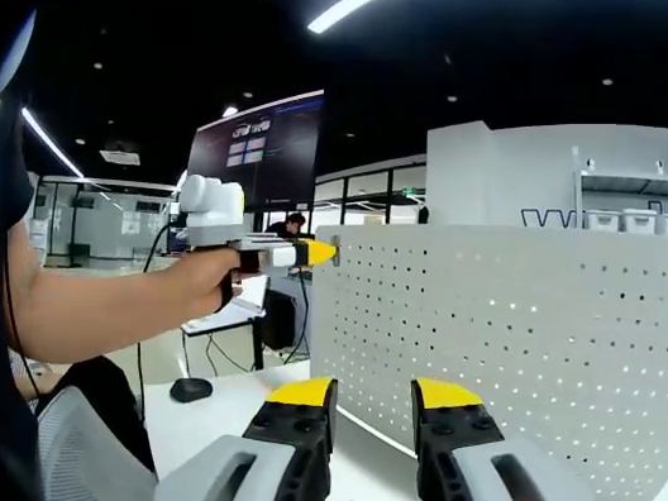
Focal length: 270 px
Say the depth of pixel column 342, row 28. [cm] around 161.9 centimeters
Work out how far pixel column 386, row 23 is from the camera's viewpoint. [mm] around 1487 millimeters
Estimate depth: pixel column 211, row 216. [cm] around 25.5 centimeters
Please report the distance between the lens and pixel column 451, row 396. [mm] around 78 millimeters
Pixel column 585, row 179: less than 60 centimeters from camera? nope
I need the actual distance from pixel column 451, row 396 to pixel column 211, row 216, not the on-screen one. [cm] around 25.8 centimeters
